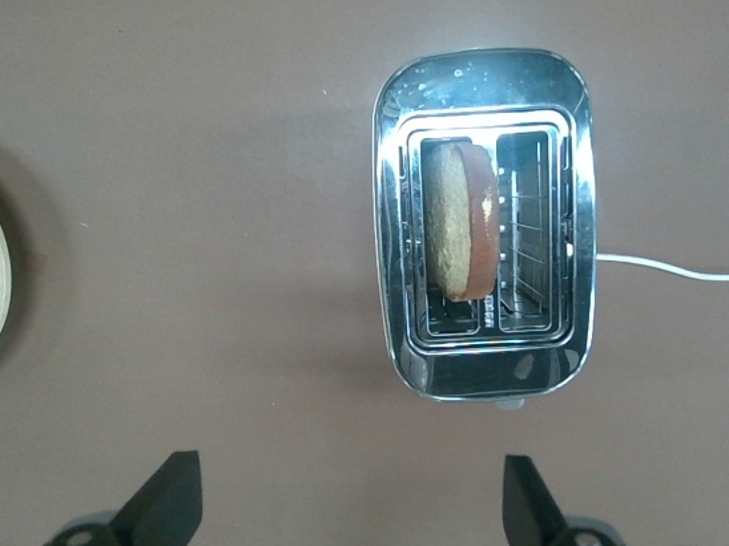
1. Please tell me whether the surface at (341,447) or the chrome-topped toaster seen at (495,369) is farther from the camera. Answer in a sentence.
The surface at (341,447) is the more distant one.
2. Looking at this photo, what's the depth of the surface at (49,365)? Answer in a sentence.
Its depth is about 59.2 cm.
3. Checking: how far is the surface at (680,298) from my camera right now? Tell me briefly.
Close to 53.0 cm.
